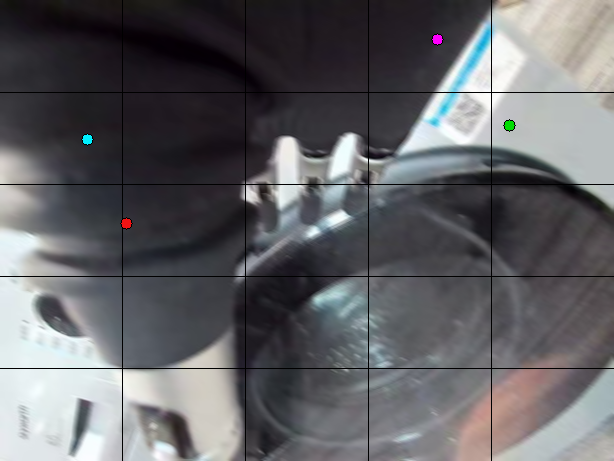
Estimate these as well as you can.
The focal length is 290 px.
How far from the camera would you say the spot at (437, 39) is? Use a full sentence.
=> Relative to the camera, the spot at (437, 39) sits at a depth of 53 mm.
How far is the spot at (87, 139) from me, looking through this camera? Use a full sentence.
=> The spot at (87, 139) sits 42 mm from the camera.
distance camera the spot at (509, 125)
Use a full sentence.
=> From where the picture was taken, the spot at (509, 125) is about 208 mm away.
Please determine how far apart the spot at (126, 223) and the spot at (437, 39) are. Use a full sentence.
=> A string stretched from the spot at (126, 223) to the spot at (437, 39) would measure 67 mm.
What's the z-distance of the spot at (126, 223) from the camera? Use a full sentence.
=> The z-distance from the camera to the spot at (126, 223) is 53 mm.
